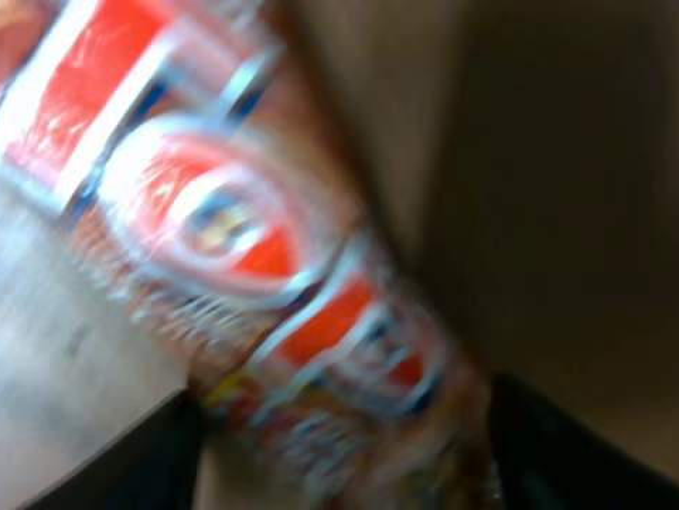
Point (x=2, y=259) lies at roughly 8.3 centimetres from the camera.
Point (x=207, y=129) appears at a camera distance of 6.3 centimetres.
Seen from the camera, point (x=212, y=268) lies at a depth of 6.8 centimetres.
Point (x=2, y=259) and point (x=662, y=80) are 14.1 centimetres apart.
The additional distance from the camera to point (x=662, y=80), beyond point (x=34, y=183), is 3.8 centimetres.
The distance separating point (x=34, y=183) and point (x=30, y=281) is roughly 2.9 centimetres.
